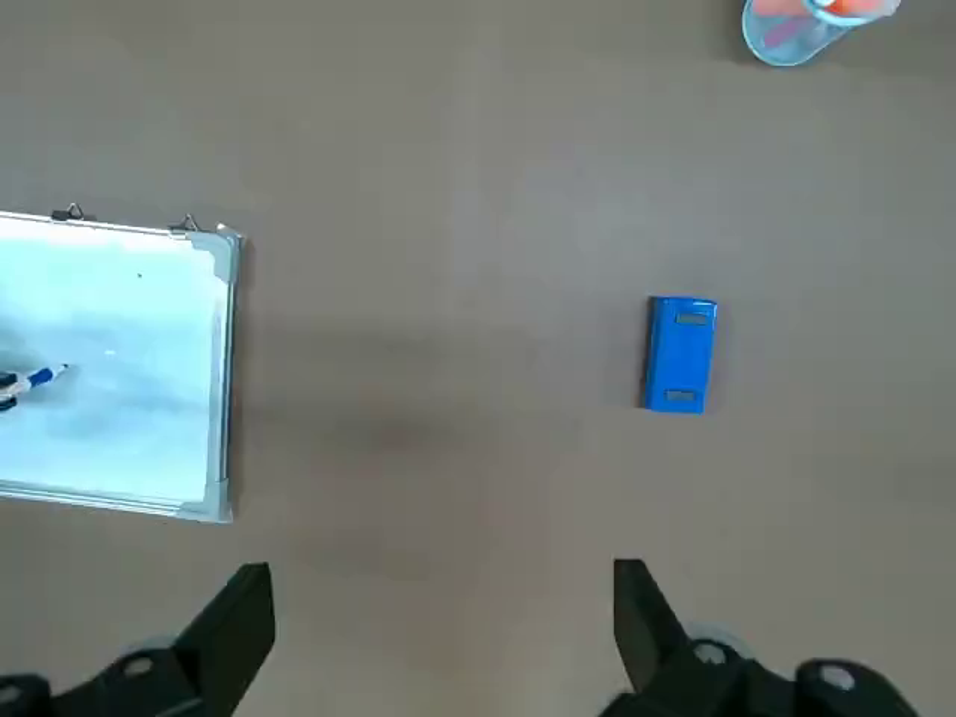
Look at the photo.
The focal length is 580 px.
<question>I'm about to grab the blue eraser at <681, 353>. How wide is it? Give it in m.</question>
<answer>I'd estimate 0.061 metres.</answer>
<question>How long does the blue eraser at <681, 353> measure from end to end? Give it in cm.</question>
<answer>It's 11.1 centimetres long.</answer>
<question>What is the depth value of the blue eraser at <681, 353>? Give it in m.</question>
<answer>Roughly 0.538 metres.</answer>
